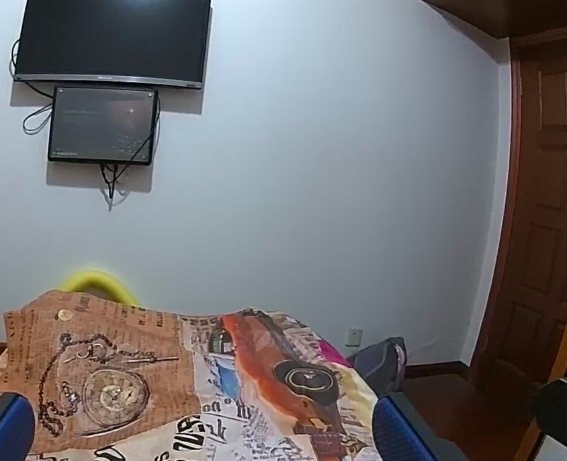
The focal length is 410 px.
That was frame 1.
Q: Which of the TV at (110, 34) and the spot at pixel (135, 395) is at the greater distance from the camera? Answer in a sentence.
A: Between the TV at (110, 34) and the spot at pixel (135, 395), the more distant from the lens is the TV at (110, 34).
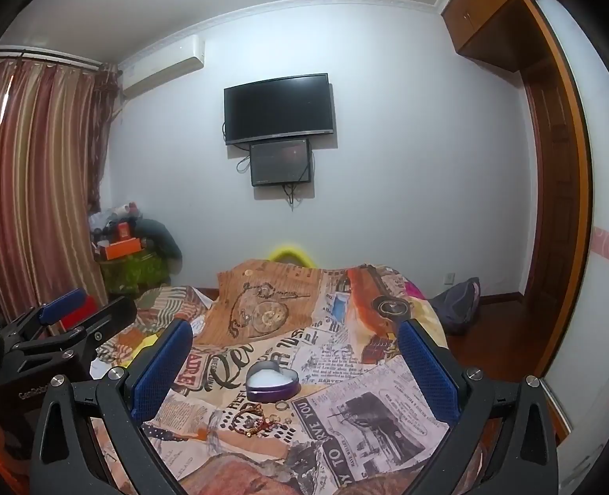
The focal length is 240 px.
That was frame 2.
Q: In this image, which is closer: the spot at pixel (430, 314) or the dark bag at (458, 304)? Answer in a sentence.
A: Of the two, the spot at pixel (430, 314) and the dark bag at (458, 304), the one nearest the camera is the spot at pixel (430, 314).
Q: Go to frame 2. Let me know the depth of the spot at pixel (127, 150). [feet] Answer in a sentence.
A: Judging by eye, the spot at pixel (127, 150) is 5.4 ft from the camera.
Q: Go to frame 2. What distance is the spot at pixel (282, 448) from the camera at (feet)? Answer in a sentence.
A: The camera sees the spot at pixel (282, 448) at a depth of 0.8 ft.
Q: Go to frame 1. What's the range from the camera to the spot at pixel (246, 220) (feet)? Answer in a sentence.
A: The image puts the spot at pixel (246, 220) at a depth of 5.5 ft.
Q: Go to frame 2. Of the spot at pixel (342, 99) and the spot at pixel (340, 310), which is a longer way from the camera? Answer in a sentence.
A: Comparing the spot at pixel (340, 310) and the spot at pixel (342, 99), the more distant object is the spot at pixel (342, 99).
